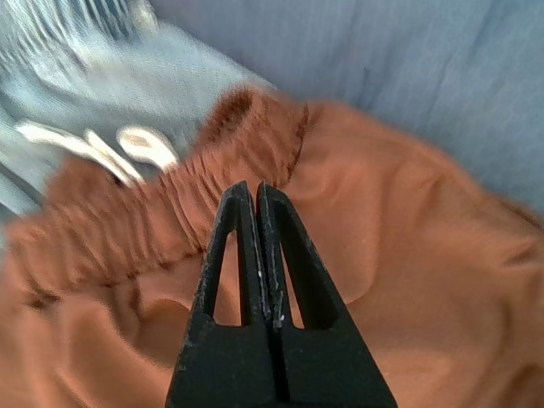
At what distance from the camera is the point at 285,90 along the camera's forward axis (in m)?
0.226

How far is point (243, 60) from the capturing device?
0.740 ft

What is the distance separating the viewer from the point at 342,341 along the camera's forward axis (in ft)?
0.260

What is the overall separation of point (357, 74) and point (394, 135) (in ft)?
0.139

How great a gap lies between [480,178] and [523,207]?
0.074ft

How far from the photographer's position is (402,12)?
0.203 meters

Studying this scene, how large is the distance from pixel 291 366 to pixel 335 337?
0.011 m

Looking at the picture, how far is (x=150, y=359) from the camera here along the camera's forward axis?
15.7cm

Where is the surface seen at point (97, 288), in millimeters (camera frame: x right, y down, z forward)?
(-71, 34, 163)

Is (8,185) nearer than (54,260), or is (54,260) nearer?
(54,260)

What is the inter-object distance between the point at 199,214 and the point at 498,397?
174 millimetres

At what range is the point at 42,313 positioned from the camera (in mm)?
159

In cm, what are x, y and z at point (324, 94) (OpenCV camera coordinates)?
(2.7, -5.8, 22.4)

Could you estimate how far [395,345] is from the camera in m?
0.199

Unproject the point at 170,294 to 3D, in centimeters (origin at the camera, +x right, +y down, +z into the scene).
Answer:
(-4.1, 3.6, 16.3)

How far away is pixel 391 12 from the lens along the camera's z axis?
0.670 feet

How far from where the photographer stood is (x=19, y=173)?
262mm

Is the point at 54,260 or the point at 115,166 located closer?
the point at 54,260

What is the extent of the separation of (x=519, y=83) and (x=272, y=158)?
115 millimetres

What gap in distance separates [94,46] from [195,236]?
112 mm
